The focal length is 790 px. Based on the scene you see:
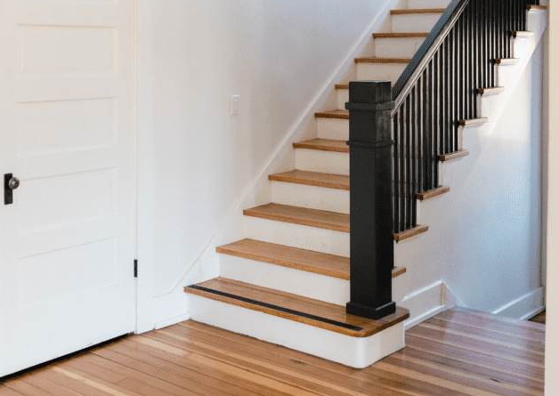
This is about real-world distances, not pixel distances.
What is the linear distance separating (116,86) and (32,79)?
478 mm

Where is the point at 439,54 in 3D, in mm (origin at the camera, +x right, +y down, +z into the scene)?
(866, -780, 4313)

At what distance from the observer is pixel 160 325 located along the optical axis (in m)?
4.26

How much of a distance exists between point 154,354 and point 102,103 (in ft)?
4.13

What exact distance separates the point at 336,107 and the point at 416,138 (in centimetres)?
132

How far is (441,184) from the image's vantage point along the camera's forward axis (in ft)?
14.9

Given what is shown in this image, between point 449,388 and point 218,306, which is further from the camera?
point 218,306

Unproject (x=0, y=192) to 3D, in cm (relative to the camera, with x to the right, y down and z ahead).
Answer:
(-123, -2, 340)

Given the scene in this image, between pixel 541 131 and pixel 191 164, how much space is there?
3102mm

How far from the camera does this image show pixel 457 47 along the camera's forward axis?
178 inches

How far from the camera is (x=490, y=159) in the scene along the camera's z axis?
5.18 meters

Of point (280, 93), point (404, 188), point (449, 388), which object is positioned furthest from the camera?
point (280, 93)

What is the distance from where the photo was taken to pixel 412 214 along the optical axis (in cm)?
428

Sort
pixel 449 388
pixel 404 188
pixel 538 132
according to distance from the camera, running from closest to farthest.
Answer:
pixel 449 388, pixel 404 188, pixel 538 132

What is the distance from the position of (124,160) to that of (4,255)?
787mm

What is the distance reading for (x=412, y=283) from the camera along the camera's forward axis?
4.32 metres

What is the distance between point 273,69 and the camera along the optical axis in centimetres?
484

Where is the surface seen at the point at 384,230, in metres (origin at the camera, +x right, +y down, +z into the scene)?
(0.50, 0.16, 3.83)

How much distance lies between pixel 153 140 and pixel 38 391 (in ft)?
4.48

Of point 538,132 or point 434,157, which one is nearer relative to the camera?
point 434,157

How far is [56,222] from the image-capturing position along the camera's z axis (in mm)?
3676

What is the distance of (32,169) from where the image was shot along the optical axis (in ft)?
11.6
